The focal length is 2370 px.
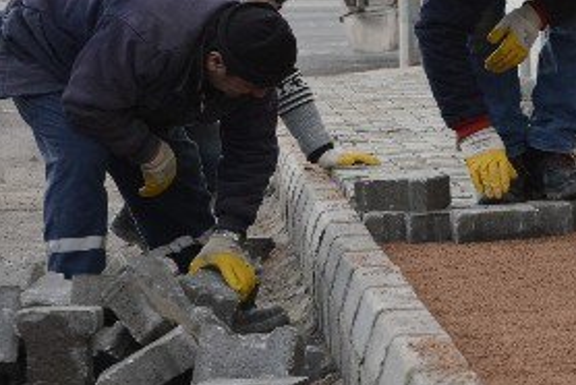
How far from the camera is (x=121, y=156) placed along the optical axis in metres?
7.74

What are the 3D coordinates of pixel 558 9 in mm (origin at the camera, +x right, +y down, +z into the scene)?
(1011, -685, 8799)

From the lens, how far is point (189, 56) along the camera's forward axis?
23.8ft

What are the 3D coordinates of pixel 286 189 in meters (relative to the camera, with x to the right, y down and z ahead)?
(0.00, -0.01, 10.55)

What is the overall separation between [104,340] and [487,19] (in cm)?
253

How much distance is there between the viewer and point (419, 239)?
27.3 ft

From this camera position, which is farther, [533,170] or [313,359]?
[533,170]

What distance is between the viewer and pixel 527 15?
872 centimetres

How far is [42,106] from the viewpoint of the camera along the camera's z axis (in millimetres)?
7855

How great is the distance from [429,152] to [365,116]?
7.86ft

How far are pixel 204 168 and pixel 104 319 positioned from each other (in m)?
2.39

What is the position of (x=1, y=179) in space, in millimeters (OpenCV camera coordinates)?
(-1570, -75, 13039)

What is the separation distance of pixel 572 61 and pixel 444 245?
1.17 meters

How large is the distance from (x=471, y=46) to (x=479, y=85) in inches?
8.6

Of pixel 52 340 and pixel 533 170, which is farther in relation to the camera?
pixel 533 170

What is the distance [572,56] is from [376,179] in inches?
39.9

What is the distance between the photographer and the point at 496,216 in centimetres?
827

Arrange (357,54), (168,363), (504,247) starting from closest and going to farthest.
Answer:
(168,363)
(504,247)
(357,54)

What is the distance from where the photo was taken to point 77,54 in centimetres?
785

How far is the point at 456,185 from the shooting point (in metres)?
9.50

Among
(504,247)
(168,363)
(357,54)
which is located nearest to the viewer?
(168,363)

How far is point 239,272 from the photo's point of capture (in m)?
7.73
